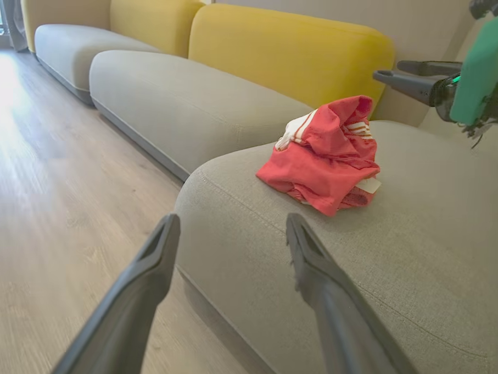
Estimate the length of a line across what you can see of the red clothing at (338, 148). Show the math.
True size ≈ 18.4 cm
Endpoints: (303, 203), (371, 98)
Apparent size = √((371 − 303)² + (203 − 98)²) = 125 px
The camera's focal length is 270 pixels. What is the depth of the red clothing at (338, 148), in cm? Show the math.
Depth = focal length × true size / apparent size = 270 × 18.4 / 125 = 39.7 cm
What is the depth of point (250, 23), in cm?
135.4
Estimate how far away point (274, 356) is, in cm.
42.6
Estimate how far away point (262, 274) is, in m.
0.41
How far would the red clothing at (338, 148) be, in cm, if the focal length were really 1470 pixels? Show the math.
Depth = focal length × true size / apparent size = 1470 × 18.4 / 125 = 216.4 cm
